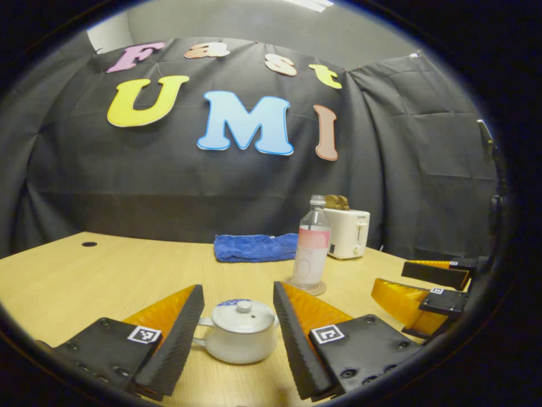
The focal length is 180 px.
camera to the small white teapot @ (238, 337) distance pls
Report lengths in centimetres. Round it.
11cm
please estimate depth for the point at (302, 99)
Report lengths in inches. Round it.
31in
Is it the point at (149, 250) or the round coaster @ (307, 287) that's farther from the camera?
the point at (149, 250)
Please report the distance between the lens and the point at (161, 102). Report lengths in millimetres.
535mm
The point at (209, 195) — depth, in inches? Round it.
24in
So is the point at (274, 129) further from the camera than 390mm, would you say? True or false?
true
